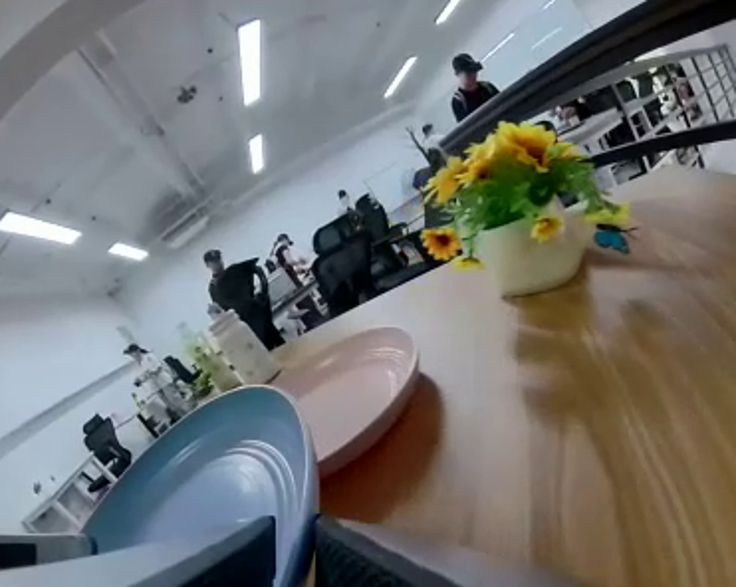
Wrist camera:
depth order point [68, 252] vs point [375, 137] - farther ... Point [375, 137]
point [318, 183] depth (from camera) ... 5.9 m
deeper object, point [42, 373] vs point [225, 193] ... Point [225, 193]
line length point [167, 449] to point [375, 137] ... 6.9 m
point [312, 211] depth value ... 5.8 m
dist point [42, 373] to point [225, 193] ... 4.4 m
